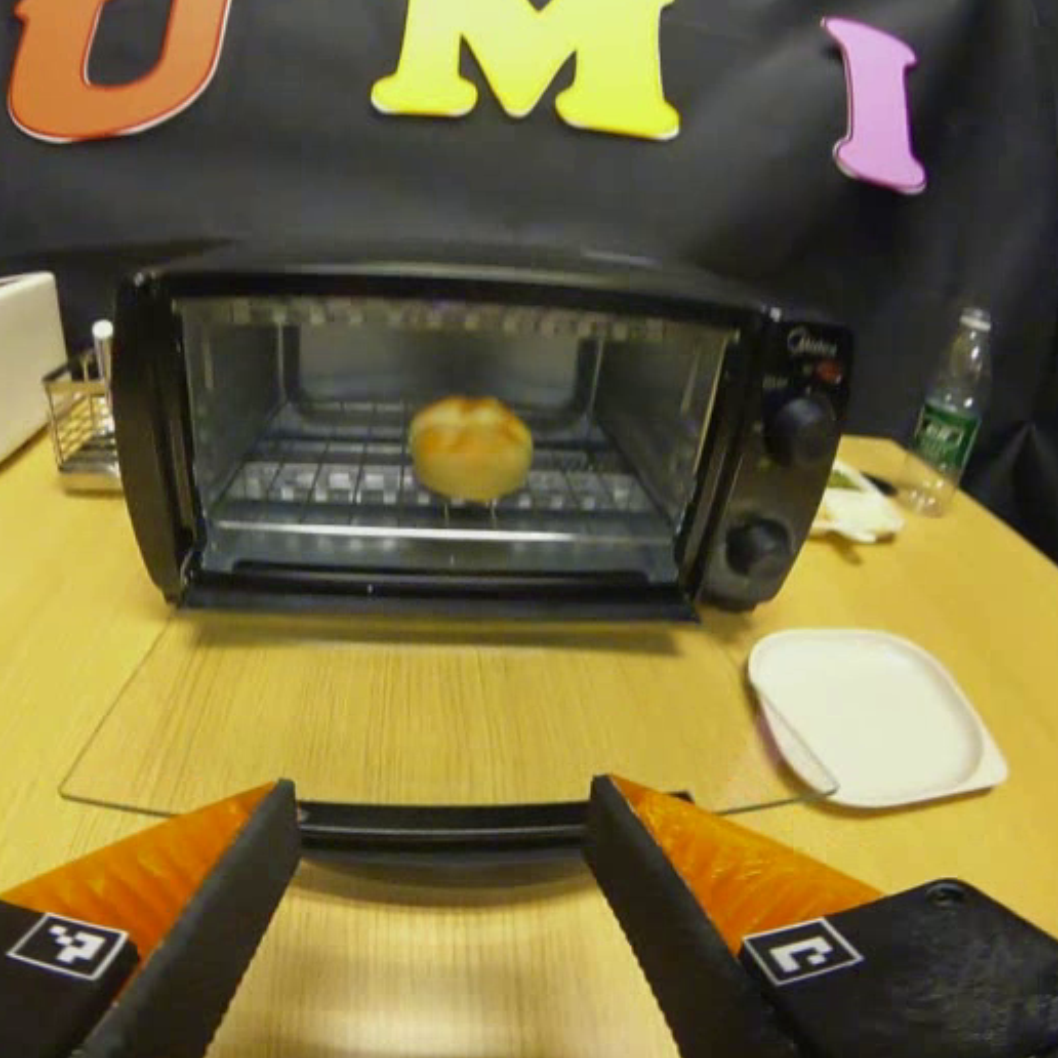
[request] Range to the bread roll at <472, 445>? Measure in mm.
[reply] ~331 mm
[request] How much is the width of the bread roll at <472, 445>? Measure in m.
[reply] ~0.064 m
